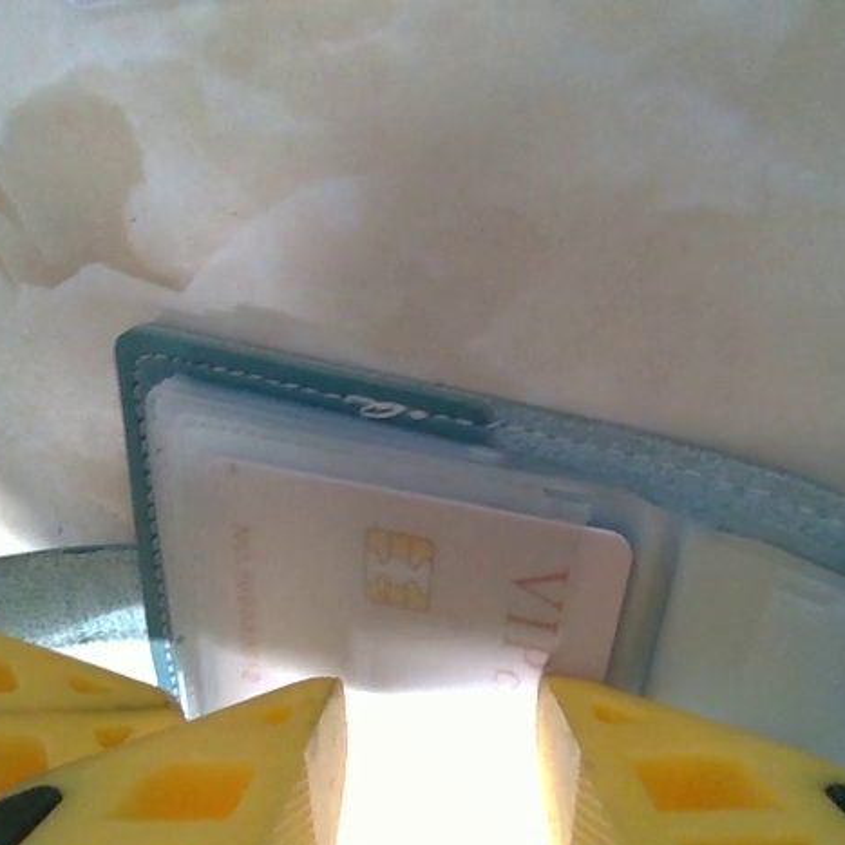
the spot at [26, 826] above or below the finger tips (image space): below
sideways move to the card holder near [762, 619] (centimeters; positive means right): 4
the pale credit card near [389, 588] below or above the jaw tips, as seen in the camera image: above
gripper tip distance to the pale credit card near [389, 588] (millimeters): 18
